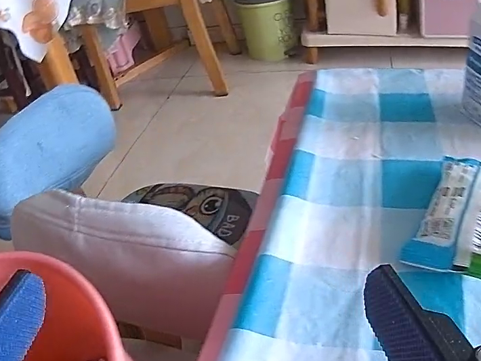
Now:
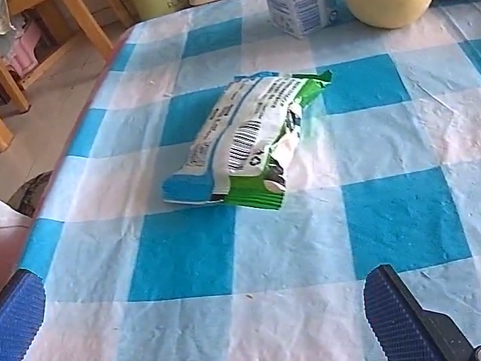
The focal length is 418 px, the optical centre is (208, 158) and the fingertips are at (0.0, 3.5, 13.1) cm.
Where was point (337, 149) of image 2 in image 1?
out of view
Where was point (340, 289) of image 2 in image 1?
out of view
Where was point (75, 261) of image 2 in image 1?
[310, 304]
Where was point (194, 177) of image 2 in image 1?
[437, 247]
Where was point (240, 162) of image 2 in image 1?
out of view
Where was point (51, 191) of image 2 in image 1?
[270, 227]
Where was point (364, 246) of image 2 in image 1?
out of view
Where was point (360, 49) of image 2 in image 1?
out of view
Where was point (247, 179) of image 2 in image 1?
out of view
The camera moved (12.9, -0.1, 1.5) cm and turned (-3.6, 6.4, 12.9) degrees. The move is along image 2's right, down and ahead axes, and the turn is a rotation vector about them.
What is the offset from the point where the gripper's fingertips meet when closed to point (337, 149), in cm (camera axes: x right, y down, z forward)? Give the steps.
Match in image 1: out of view, so can't triangulate
Depth ≈ 22.9 cm
Right of the camera ≈ 7.4 cm
Down from the camera ≈ -0.5 cm
From the fingertips = (right, down, depth) − fingertips = (7.4, -0.5, 22.9) − (0.0, 3.5, 13.1) = (7.4, -4.0, 9.8) cm
Between the fingers? no
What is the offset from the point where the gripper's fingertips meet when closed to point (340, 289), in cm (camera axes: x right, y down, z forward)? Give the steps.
Match in image 1: out of view, so can't triangulate
Depth ≈ 17.0 cm
Right of the camera ≈ 5.8 cm
Down from the camera ≈ 5.7 cm
From the fingertips = (right, down, depth) − fingertips = (5.8, 5.7, 17.0) − (0.0, 3.5, 13.1) = (5.8, 2.2, 3.9) cm
Between the fingers? no
